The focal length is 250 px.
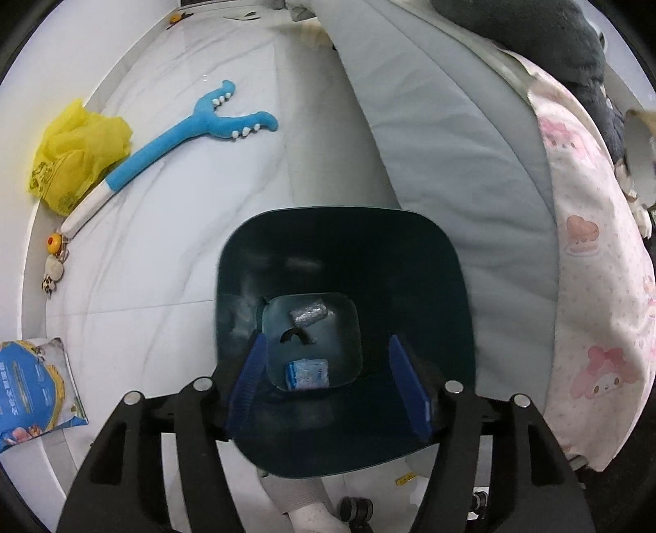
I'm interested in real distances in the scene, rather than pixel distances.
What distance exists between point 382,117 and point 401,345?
38.2 centimetres

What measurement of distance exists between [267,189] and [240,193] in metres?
0.059

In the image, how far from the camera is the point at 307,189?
0.541 meters

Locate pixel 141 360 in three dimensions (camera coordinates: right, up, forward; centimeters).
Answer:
(-36.4, -17.5, 37.6)

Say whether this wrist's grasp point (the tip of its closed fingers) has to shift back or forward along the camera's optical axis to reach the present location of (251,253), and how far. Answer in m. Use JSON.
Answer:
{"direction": "forward", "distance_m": 0.106}

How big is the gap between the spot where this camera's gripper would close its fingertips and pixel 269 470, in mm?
122

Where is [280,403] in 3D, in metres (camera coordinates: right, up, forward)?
(-0.078, -0.222, 0.381)

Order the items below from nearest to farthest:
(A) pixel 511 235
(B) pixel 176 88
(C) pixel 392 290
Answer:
(A) pixel 511 235, (C) pixel 392 290, (B) pixel 176 88

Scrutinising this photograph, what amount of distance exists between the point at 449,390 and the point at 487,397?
0.175m

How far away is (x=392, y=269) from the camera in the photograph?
329 mm

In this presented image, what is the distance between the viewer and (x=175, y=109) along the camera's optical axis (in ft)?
1.792

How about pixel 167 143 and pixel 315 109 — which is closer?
pixel 167 143

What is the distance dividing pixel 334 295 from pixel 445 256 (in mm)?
262

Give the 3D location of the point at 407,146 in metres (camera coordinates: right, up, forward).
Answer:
(0.111, 0.171, 0.303)

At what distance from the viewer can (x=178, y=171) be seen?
19.45 inches

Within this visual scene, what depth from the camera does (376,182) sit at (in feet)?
1.907

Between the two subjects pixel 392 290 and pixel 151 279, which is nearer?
pixel 392 290

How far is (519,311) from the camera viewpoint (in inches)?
6.75

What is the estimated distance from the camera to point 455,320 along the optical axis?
0.761 feet

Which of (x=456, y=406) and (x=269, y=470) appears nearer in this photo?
(x=456, y=406)

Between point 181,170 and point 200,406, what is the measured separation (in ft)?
1.971

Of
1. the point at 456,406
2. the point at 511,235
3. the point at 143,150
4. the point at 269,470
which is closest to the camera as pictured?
the point at 456,406

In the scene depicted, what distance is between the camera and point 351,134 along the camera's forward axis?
0.615 m

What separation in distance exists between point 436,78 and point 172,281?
55.3 centimetres

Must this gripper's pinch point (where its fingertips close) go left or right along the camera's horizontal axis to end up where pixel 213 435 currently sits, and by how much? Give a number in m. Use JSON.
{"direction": "left", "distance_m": 0.034}

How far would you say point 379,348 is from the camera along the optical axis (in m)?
0.408

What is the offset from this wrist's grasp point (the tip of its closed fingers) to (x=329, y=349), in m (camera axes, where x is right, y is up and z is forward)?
(0.005, -0.107, 0.316)
